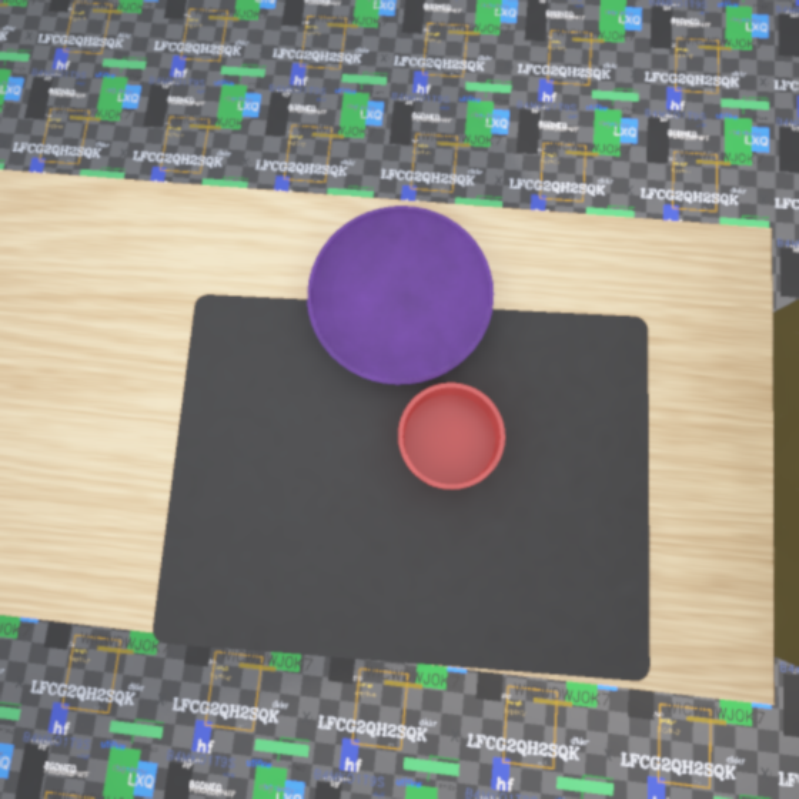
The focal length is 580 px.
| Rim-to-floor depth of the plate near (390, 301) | 18 mm |
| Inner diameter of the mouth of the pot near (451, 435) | 98 mm |
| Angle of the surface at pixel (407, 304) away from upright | 90° |
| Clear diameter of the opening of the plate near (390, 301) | 195 mm |
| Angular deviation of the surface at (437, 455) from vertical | 90° |
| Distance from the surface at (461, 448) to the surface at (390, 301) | 182 mm |
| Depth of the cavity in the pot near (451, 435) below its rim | 38 mm |
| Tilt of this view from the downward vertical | 10° |
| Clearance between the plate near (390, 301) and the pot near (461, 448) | 12 mm |
